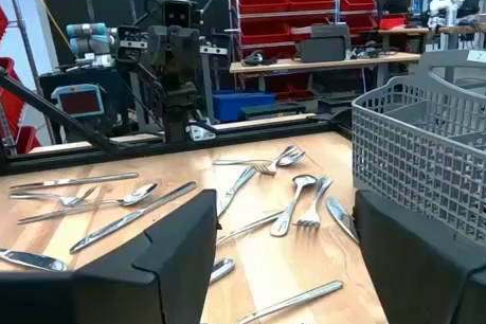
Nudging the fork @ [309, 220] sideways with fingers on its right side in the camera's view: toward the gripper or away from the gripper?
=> toward the gripper
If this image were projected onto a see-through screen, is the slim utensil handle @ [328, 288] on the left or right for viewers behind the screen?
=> left
